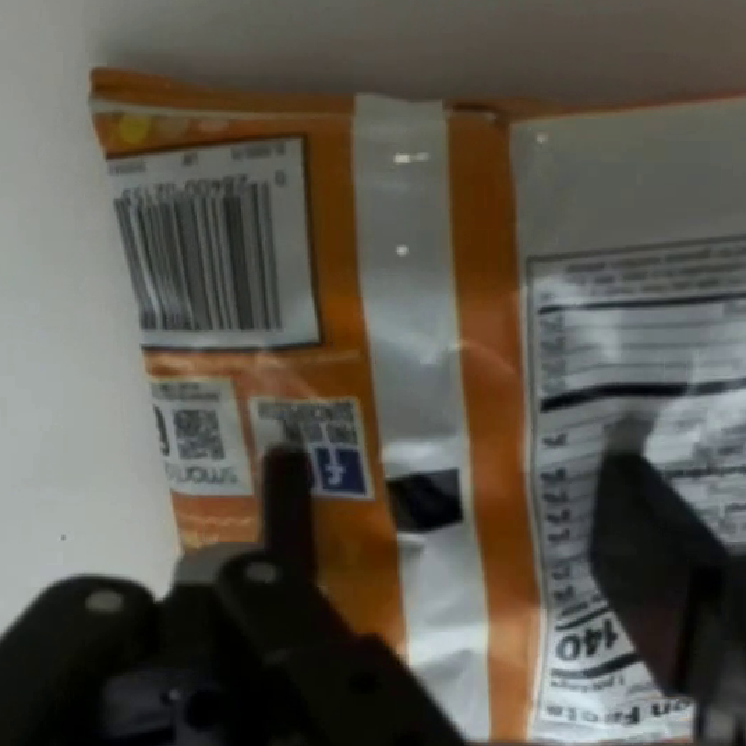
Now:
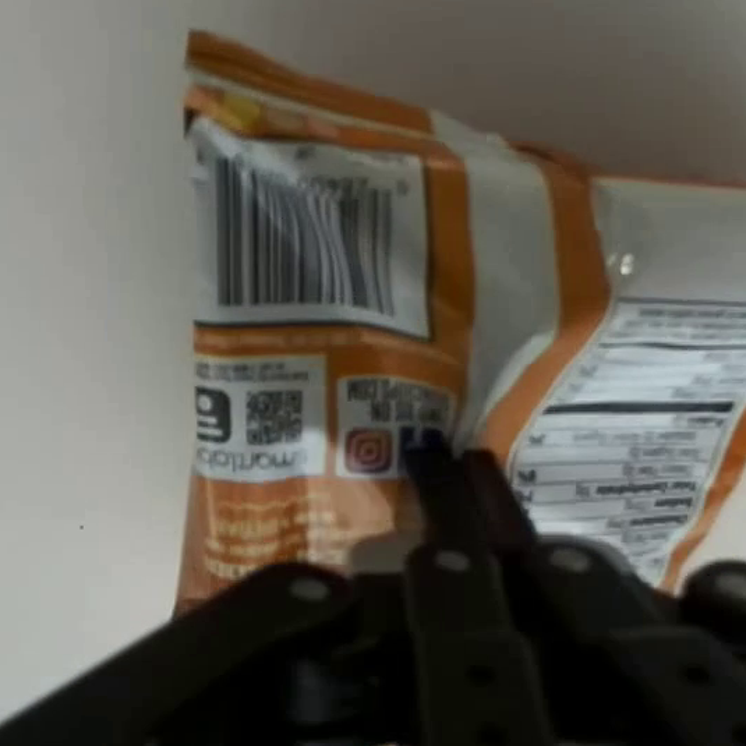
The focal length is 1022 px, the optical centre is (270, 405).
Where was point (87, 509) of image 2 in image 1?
[62, 517]
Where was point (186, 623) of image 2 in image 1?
on the gripper
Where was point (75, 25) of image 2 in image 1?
out of view
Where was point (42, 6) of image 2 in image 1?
out of view
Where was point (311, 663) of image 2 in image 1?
on the gripper
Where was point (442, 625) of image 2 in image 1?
on the gripper
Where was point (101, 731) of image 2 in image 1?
on the gripper
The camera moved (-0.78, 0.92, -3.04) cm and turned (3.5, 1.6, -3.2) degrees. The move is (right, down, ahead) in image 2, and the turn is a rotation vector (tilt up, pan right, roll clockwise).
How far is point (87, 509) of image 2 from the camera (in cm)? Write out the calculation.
In image 1: (62, 517)
Lens distortion: small
With the camera's turn undone = (62, 517) rotated by (-3.5, -1.6, 3.2) degrees = (22, 569)
Parallax in x = 22 - 87 = -65 px
Pixels from centre = 22 - 270 = -248 px
Depth = (focal length * move right - pixels from centre * move ahead) / parallax = (1022 * (-0.78) - (-248) * (-3.04)) / (-65) = (-797.16 - 753.92) / (-65) = -1551.08 / (-65) = 23.9 cm
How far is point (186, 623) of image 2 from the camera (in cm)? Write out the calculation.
In image 1: it moves with the camera, so can't triangulate
Estimated depth: about 11.3 cm
